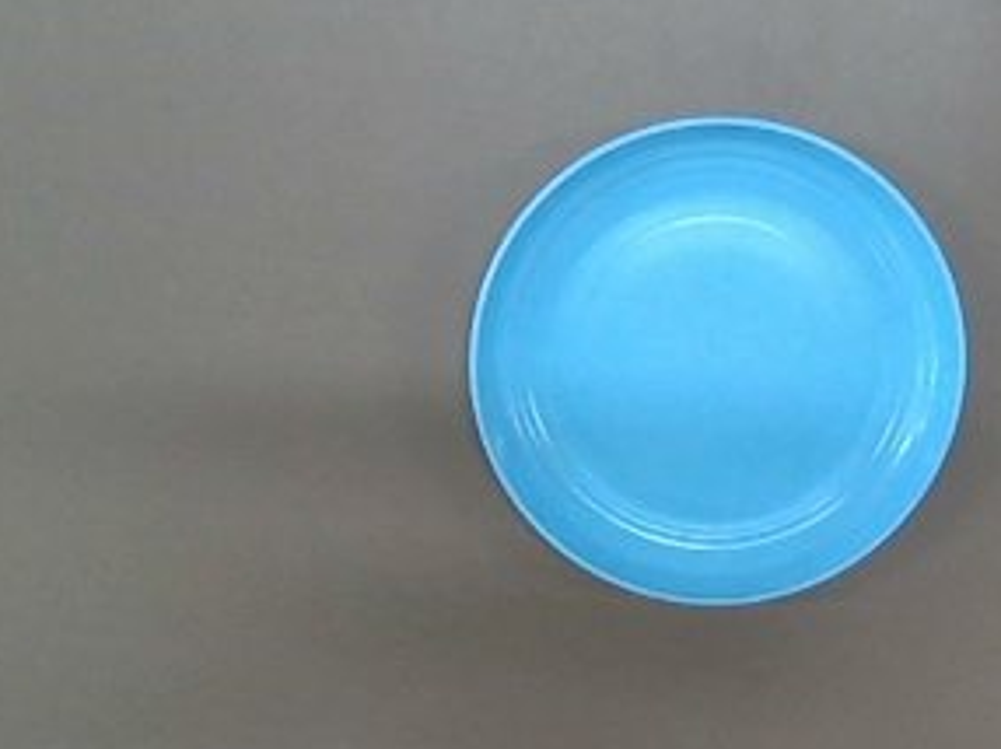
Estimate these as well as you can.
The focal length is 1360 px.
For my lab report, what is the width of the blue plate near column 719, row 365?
19.8 cm
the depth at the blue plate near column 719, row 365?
55.9 cm
